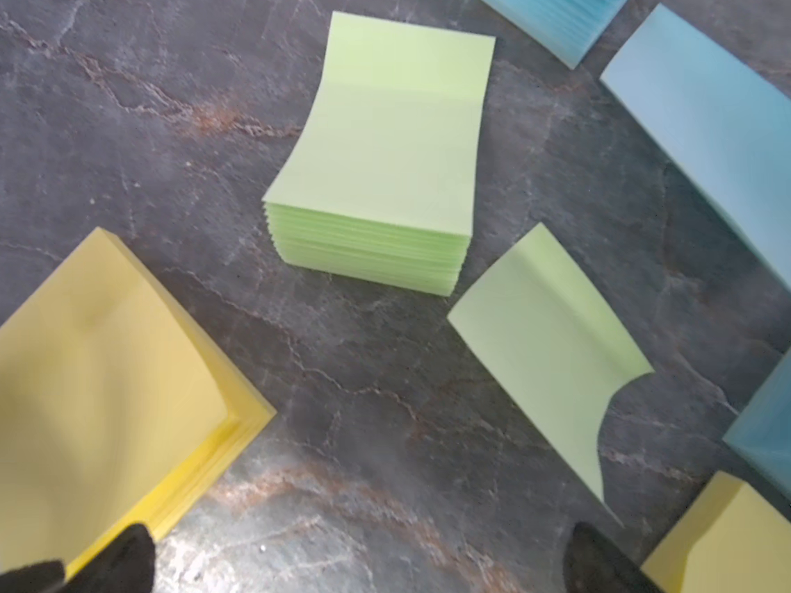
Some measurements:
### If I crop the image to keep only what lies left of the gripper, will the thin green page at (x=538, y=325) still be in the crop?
No

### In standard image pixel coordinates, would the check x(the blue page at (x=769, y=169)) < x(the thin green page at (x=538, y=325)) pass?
No

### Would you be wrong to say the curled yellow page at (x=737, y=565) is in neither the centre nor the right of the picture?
Yes

